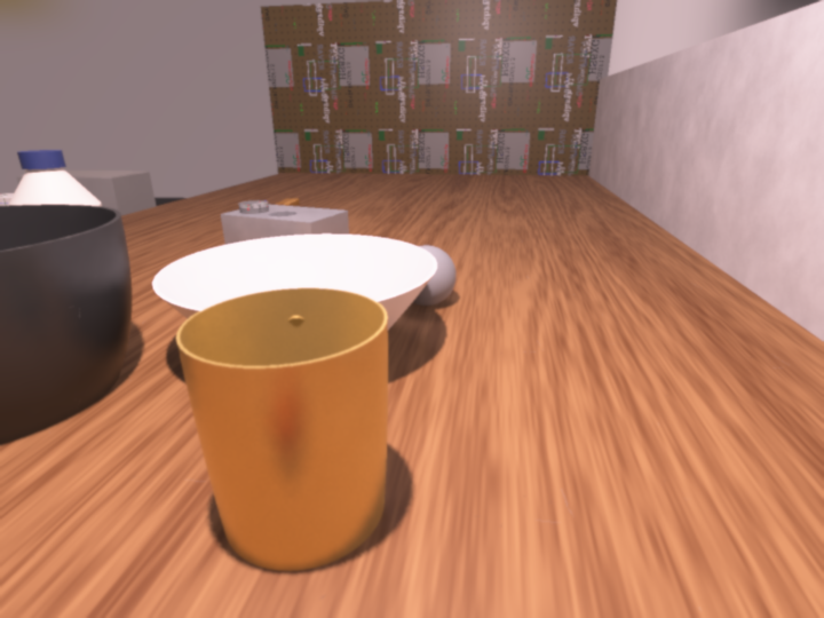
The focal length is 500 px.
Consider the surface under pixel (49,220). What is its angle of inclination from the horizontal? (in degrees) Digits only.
89
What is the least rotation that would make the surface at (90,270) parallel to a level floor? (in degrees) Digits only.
87
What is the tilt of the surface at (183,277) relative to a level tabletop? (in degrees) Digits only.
55
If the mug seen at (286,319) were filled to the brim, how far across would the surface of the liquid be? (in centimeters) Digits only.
8
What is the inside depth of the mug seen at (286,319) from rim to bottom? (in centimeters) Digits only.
9
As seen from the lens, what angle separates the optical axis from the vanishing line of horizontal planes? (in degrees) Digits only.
21
